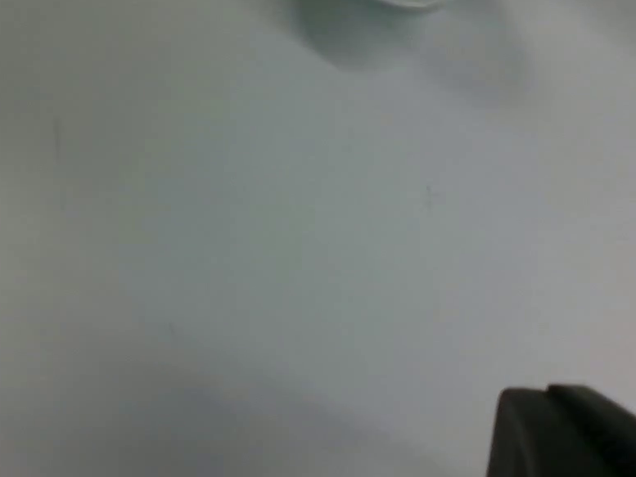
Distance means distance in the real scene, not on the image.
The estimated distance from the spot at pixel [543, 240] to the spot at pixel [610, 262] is 0.9 in.
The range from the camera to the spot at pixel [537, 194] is 9.1 in.
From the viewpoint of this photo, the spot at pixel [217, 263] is 8.3 in away.
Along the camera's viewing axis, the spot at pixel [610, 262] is 9.2 in out.
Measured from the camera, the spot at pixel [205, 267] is 8.3 in away.
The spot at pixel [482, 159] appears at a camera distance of 9.0 in.
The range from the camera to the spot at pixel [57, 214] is 8.0 in.
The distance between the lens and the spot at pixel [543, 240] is 9.1 in.
